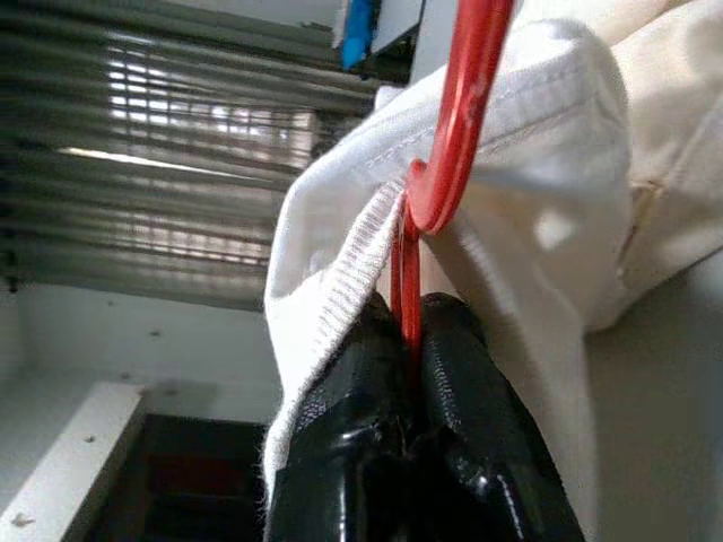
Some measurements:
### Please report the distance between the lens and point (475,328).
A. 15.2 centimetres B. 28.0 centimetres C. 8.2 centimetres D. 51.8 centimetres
C.

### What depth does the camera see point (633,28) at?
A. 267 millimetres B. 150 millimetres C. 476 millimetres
B.

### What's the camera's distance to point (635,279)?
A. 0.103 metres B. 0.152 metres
B.

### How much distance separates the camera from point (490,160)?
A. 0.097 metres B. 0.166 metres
A.

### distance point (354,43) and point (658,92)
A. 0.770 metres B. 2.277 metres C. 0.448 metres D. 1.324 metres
D.

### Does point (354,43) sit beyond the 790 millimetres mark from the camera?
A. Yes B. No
A.

